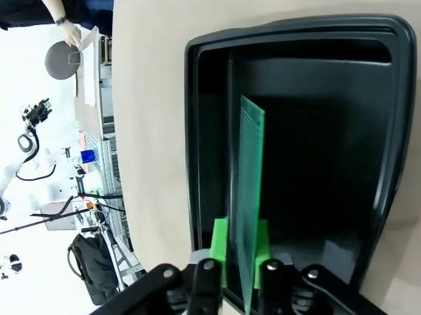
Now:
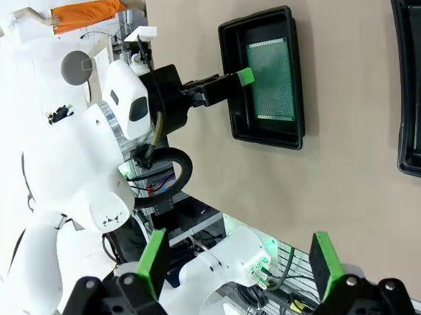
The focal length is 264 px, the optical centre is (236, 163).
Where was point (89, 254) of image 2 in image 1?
[58, 257]
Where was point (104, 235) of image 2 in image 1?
[70, 248]
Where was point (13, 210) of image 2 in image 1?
out of view
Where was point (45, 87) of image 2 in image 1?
[36, 73]
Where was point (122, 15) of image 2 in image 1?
hidden
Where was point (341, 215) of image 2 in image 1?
out of view
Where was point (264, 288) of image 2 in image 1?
out of view
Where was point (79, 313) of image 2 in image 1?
on the gripper
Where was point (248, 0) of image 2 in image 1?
out of view
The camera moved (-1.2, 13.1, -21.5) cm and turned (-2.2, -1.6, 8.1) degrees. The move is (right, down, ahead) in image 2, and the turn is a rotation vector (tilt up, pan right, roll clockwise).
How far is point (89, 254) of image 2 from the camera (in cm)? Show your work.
Same point in image 1: (58, 257)
Lens distortion: too large to triangulate
Estimated depth ≈ 253.6 cm
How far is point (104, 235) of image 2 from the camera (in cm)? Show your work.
Same point in image 1: (70, 248)
Lens distortion: too large to triangulate
Estimated depth ≈ 173.0 cm
